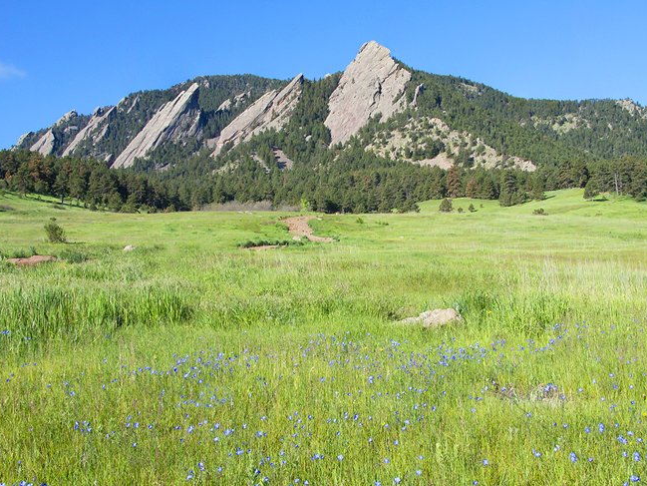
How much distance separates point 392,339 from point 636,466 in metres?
4.44

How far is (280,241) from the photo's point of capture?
4107 centimetres

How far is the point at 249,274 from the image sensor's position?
57.8 ft

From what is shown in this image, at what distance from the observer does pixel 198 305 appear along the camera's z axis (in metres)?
10.7

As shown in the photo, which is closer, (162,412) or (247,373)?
(162,412)

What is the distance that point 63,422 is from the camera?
409 cm

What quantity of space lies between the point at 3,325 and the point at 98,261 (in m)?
14.0

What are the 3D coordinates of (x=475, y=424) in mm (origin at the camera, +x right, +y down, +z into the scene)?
(1420, 1702, 4043)

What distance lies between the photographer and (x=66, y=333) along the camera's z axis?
8.03 metres

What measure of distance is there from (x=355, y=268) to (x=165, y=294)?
11.0 m

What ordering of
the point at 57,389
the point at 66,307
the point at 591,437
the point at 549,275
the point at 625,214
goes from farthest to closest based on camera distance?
the point at 625,214, the point at 549,275, the point at 66,307, the point at 57,389, the point at 591,437

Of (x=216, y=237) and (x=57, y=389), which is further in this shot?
(x=216, y=237)

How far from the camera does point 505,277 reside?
16.7 metres

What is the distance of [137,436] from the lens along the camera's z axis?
12.7 feet

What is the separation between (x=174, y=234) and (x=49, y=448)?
44032 millimetres

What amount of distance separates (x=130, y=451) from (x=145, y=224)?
57.6 m

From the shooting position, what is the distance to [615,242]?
40.6 meters

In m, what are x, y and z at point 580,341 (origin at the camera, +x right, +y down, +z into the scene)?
(4.23, 1.62, 7.10)

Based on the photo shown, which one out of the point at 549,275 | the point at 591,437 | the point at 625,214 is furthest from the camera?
the point at 625,214

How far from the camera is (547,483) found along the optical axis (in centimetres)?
320

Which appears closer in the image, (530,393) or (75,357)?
(530,393)

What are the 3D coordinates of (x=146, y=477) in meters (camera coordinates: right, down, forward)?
(-1.35, 1.78, 3.26)

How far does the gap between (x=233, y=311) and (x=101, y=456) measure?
6637mm
